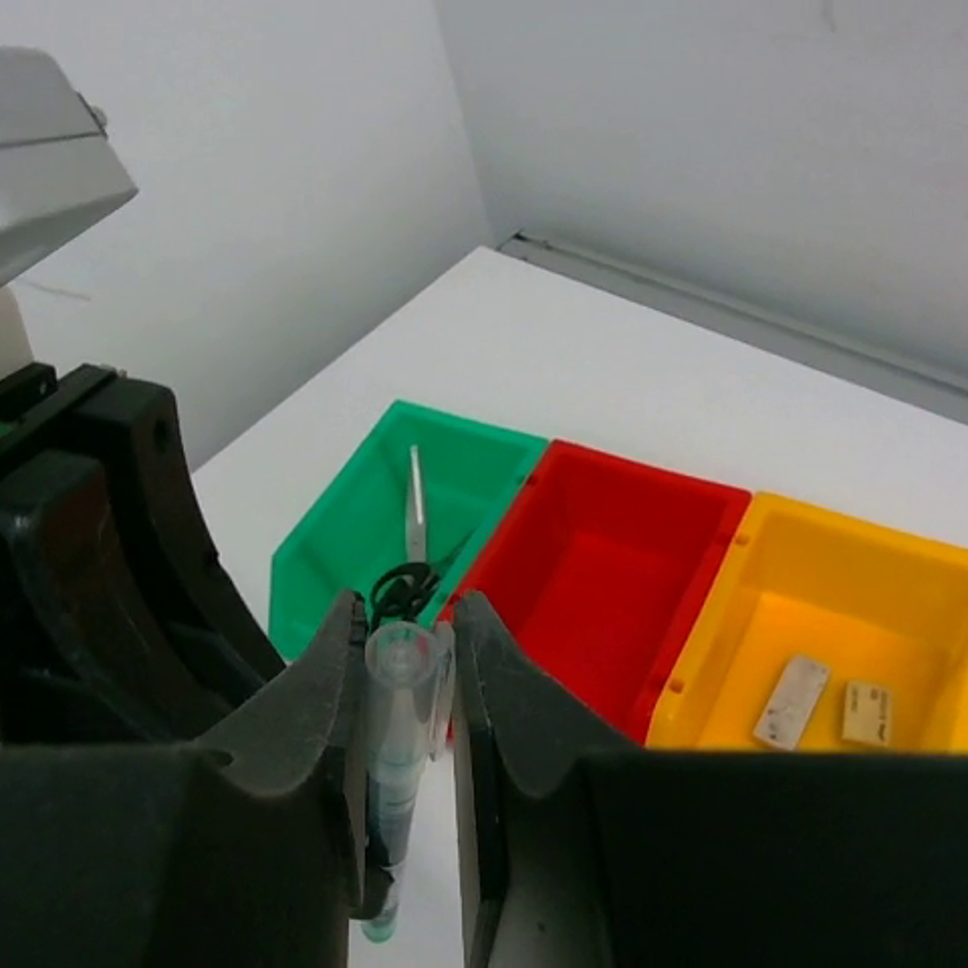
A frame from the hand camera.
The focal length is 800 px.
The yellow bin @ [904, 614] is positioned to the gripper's right.
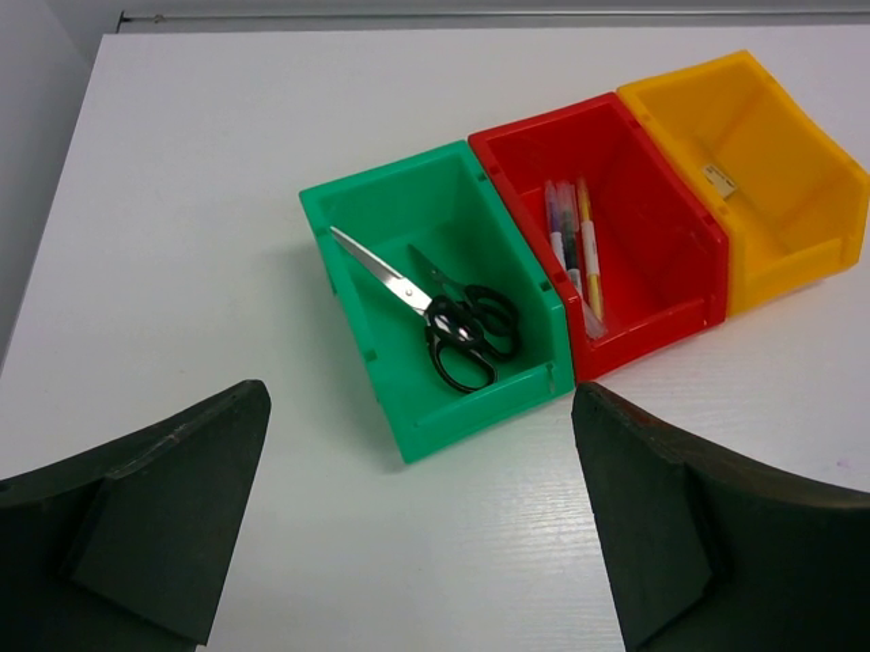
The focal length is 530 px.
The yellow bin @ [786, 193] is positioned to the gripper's right.
